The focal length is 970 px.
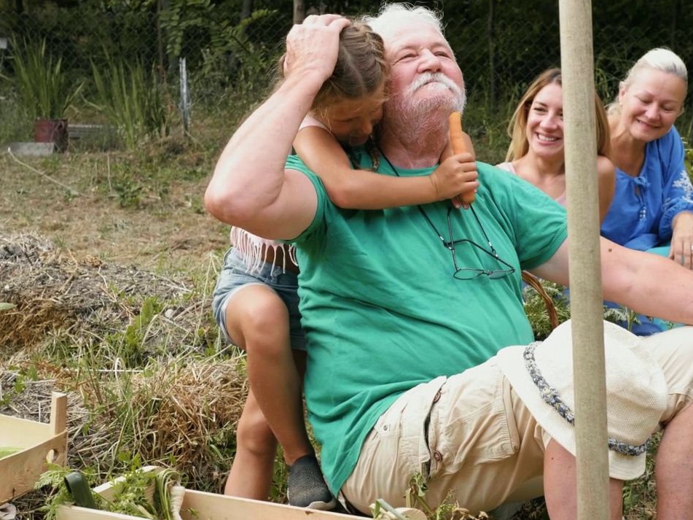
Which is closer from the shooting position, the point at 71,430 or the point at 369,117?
the point at 369,117

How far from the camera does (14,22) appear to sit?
11.6m

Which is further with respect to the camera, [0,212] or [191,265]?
[0,212]

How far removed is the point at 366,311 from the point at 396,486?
39cm

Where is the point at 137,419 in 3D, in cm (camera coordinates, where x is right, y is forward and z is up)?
(-63, 293, -48)

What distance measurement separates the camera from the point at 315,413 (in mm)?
2216

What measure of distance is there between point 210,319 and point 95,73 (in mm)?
5523

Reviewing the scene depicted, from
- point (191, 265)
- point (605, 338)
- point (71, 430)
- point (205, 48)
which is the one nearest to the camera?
point (605, 338)

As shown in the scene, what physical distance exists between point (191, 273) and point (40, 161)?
4507mm

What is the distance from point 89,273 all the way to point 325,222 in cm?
249

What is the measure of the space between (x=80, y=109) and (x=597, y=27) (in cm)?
594

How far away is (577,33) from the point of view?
121cm

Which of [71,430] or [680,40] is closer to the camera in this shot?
[71,430]

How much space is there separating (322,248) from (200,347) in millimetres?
1581

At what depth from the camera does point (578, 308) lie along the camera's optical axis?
1242 mm

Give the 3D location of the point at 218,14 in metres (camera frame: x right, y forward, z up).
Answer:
(-1.43, 10.91, 2.74)

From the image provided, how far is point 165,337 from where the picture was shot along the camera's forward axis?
3712 mm

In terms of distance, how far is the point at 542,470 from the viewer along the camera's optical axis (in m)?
1.99

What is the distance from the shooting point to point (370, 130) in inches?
91.5

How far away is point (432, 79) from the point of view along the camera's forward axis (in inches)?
91.2

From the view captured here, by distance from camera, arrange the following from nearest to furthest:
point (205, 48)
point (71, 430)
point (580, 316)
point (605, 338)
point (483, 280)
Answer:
point (580, 316)
point (605, 338)
point (483, 280)
point (71, 430)
point (205, 48)

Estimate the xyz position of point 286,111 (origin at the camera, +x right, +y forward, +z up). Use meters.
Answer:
(-0.12, 2.03, 0.31)

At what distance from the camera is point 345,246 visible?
85.5 inches
